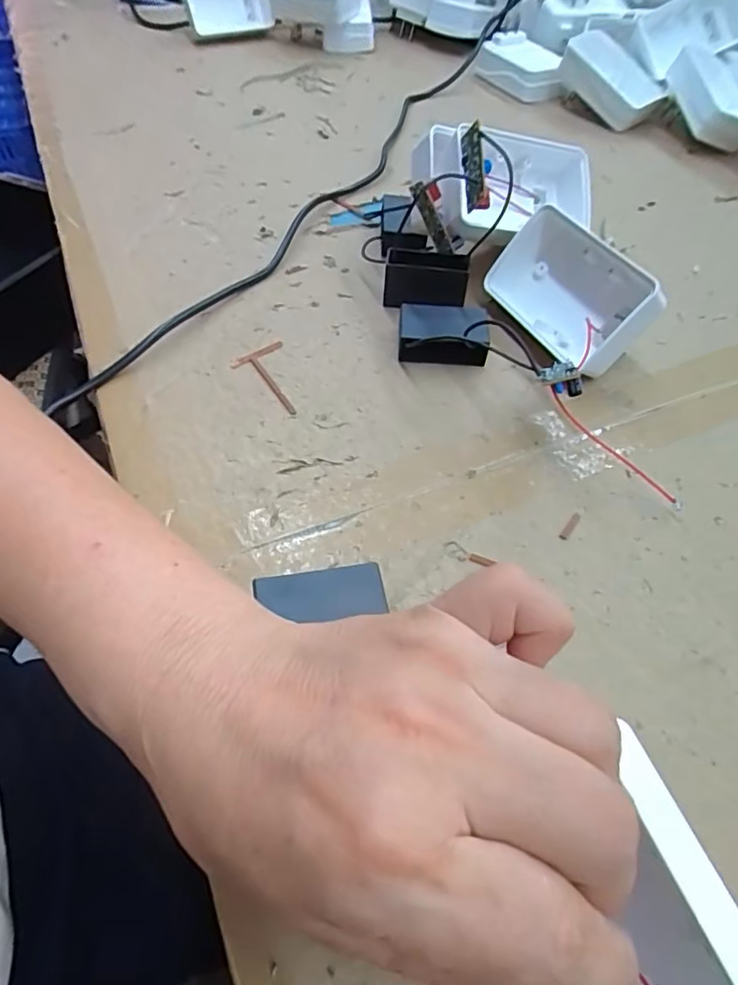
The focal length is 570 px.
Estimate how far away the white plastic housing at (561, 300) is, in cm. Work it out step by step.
Edge pixels: (513, 236), (633, 343)
Real size ~ 8.8 cm
Size in pixels = sqrt((633 - 513)**2 + (343 - 236)**2) = 161 px
Depth = focal length * real size / size in pixels = 570 * 8.8 / 161 = 31.2 cm
